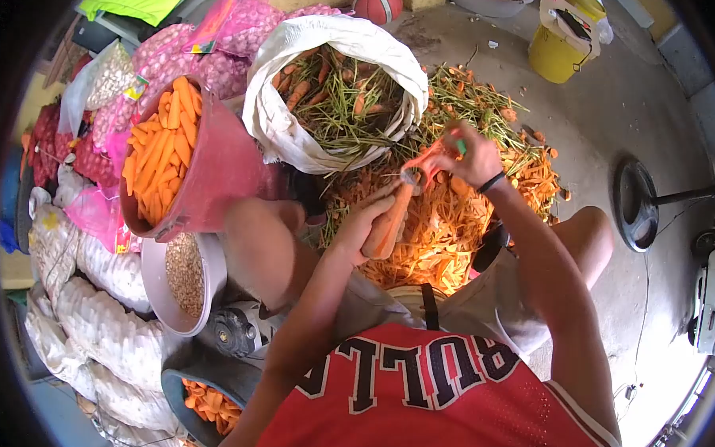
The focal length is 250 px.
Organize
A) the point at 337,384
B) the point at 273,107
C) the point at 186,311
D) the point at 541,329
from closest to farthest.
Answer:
the point at 337,384, the point at 541,329, the point at 273,107, the point at 186,311

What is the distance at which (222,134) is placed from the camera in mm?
495

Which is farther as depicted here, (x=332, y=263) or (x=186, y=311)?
(x=186, y=311)

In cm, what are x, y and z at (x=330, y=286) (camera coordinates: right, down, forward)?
(-4.1, 9.6, 36.5)

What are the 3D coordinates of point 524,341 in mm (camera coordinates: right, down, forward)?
(270, 192, 295)

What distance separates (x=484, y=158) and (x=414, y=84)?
0.326 meters

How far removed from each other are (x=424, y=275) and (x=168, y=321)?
1.191 metres

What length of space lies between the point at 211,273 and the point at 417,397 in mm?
849

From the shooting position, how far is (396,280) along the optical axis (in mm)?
698

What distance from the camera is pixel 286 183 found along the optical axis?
88.8 cm

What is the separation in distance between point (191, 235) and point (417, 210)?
105.0 centimetres

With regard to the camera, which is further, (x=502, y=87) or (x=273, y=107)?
(x=502, y=87)

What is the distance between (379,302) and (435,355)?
7.54 inches

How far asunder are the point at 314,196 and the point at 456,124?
0.632 metres

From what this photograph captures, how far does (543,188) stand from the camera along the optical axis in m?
0.733

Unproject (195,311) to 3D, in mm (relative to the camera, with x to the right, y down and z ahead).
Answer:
(-810, 419, 958)

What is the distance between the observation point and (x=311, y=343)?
0.332 meters

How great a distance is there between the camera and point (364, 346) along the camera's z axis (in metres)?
0.311

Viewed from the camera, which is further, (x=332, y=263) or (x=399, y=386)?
(x=332, y=263)

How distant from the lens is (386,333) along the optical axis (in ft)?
1.091

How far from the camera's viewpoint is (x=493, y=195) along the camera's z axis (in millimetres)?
341

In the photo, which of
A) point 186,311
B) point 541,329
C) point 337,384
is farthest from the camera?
point 186,311

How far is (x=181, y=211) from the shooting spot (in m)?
0.440
